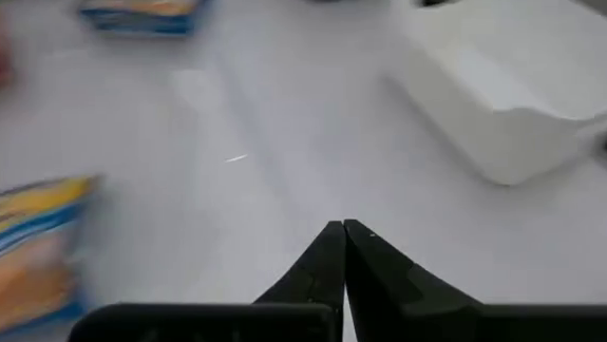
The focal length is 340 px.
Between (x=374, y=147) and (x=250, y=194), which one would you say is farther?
(x=374, y=147)

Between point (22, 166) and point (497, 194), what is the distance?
37.5 cm

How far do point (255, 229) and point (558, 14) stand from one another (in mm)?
315

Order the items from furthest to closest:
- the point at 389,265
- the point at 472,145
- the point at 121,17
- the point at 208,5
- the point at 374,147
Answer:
1. the point at 208,5
2. the point at 121,17
3. the point at 374,147
4. the point at 472,145
5. the point at 389,265

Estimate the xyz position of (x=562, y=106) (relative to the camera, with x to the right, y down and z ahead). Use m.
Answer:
(0.237, -0.060, 0.308)

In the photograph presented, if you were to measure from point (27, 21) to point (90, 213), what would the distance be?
311 millimetres

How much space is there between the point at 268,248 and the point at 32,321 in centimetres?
13.3

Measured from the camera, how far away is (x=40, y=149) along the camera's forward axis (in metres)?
0.284

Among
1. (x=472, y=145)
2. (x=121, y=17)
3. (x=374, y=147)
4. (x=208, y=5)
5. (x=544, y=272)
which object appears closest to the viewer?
(x=544, y=272)

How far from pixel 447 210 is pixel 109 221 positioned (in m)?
0.246

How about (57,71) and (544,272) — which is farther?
(57,71)

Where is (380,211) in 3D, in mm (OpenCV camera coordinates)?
(57, 30, 251)

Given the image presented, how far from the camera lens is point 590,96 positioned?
284mm

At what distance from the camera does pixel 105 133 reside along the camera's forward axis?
296mm

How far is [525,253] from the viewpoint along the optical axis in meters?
0.231

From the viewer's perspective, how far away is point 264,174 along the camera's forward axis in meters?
0.271

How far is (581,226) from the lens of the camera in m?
0.244

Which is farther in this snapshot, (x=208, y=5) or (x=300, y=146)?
(x=208, y=5)

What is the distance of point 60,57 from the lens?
36.2 cm

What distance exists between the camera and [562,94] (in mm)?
306

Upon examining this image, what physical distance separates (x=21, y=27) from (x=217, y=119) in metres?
0.289

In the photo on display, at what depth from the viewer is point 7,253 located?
0.193 m

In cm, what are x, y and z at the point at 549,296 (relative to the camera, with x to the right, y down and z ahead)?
(15.7, 8.0, 21.3)
